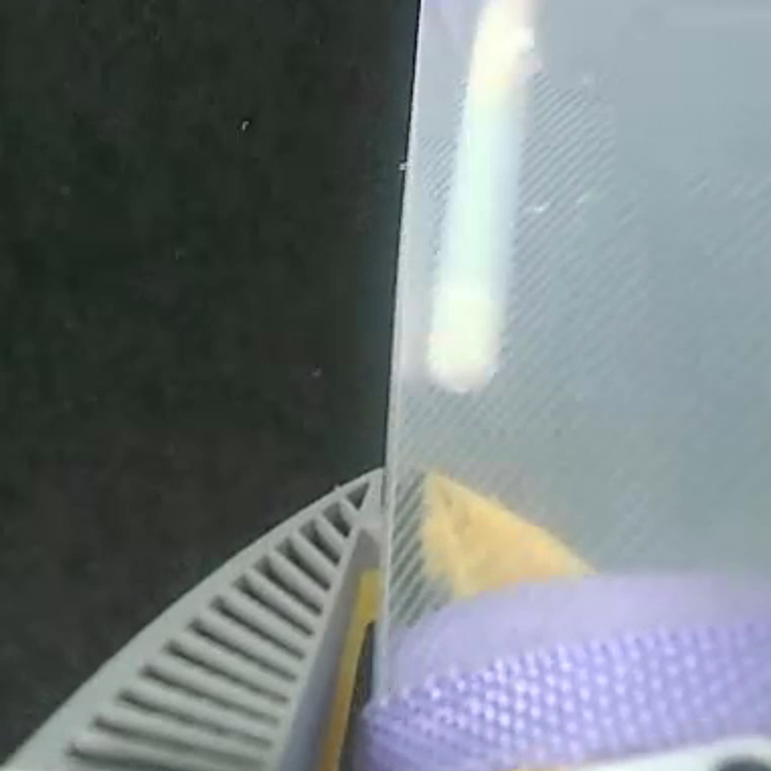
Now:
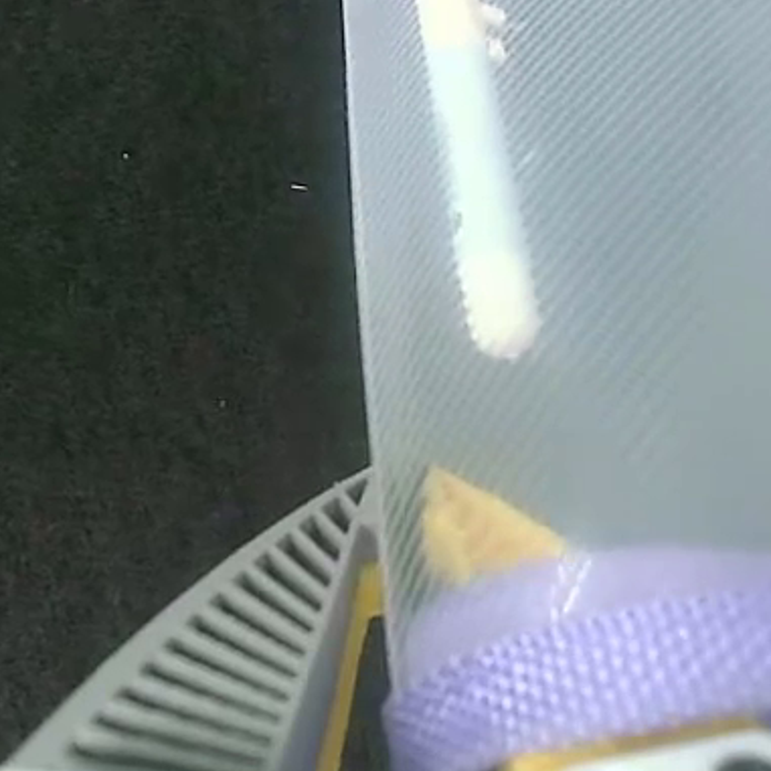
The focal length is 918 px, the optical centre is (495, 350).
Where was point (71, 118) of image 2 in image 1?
[194, 87]
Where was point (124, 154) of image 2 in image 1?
[243, 124]
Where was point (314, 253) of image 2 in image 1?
hidden
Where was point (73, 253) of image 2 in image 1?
[184, 219]
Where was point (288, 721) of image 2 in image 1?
on the gripper
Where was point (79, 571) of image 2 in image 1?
[162, 529]
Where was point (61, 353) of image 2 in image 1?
[163, 315]
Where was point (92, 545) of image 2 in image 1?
[176, 504]
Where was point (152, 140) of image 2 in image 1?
[270, 114]
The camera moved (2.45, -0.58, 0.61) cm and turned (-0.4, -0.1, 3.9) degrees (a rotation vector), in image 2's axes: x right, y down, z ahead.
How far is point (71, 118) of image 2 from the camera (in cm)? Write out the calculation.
In image 1: (194, 87)
Lens distortion: small
Corrected for the turn = (194, 87) rotated by (0.4, 0.1, -3.9) degrees = (178, 101)
Disparity in x = 178 - 71 = 107 px
Pixels from centre = 178 - 495 = -317 px
Depth = (focal length · move right - pixels from centre · move ahead) / disparity = (918 · 2.45 - (-317) · 0.61) / 107 = (2249.1 - (-193.37)) / 107 = 2442.47 / 107 = 22.8 cm
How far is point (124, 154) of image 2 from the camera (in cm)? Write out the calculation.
In image 1: (243, 124)
Lens distortion: small
Corrected for the turn = (243, 124) rotated by (0.4, 0.1, -3.9) degrees = (229, 135)
Disparity in x = 229 - 124 = 105 px
Pixels from centre = 229 - 495 = -266 px
Depth = (focal length · move right - pixels from centre · move ahead) / disparity = (918 · 2.45 - (-266) · 0.61) / 105 = (2249.1 - (-162.26)) / 105 = 2411.36 / 105 = 23.0 cm
